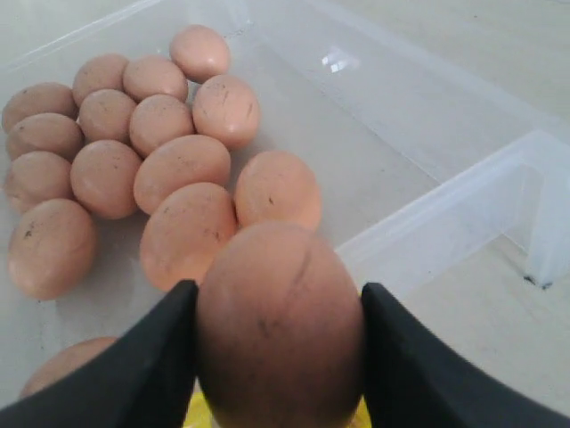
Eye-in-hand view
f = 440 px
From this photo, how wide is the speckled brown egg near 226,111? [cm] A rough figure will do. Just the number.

4

